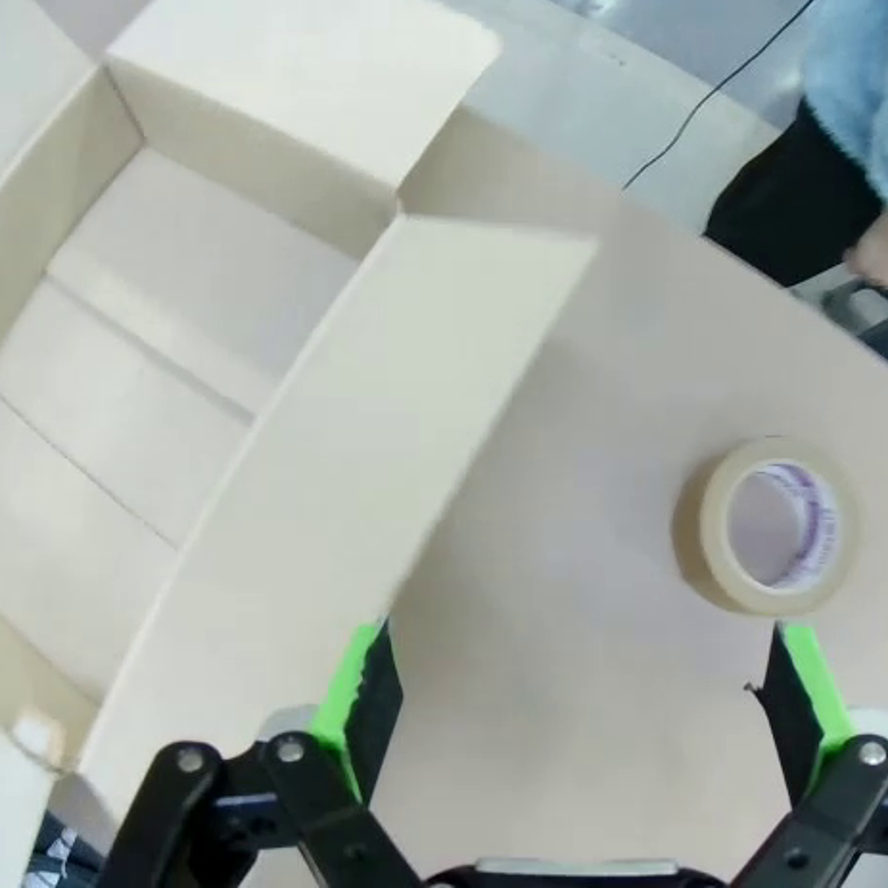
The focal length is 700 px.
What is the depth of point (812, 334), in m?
0.449
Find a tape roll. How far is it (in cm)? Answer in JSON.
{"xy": [766, 518], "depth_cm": 42.4}
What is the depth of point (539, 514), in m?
0.423
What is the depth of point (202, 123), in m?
0.380
